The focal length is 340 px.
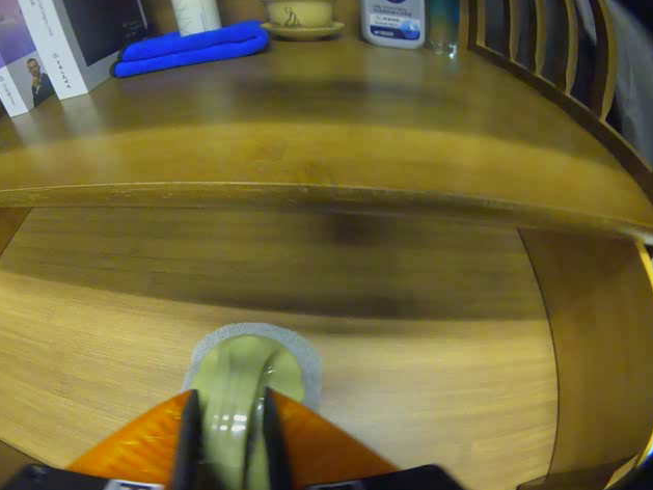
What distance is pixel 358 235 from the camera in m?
0.248

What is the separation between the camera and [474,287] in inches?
8.81

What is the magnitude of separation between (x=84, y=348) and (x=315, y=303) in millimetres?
155

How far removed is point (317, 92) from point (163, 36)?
247 millimetres

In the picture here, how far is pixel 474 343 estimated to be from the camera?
19.5 centimetres

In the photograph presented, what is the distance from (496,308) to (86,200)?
0.251 metres

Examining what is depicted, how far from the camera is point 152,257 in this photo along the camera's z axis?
22.3 cm

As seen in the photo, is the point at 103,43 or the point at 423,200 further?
the point at 103,43

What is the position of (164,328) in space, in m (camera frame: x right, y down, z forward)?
(-0.098, 0.060, 0.186)

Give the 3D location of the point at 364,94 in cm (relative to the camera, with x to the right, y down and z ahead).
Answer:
(2.7, -9.6, 17.5)

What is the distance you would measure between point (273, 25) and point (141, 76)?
149 mm

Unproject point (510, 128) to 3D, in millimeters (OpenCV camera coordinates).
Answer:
(109, -74, 161)

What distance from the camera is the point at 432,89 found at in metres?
0.191

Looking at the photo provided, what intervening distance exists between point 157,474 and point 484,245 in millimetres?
262

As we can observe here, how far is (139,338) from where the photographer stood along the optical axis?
0.179 metres

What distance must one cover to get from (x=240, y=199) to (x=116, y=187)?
5.2cm

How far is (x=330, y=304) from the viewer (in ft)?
0.681

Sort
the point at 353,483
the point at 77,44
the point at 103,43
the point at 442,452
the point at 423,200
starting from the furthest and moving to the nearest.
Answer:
the point at 103,43 > the point at 77,44 > the point at 442,452 > the point at 423,200 > the point at 353,483

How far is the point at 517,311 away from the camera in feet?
0.696

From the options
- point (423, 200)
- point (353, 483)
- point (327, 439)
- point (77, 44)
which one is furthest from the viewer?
point (77, 44)

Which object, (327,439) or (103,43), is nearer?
(327,439)

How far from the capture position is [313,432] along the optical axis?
9.6cm
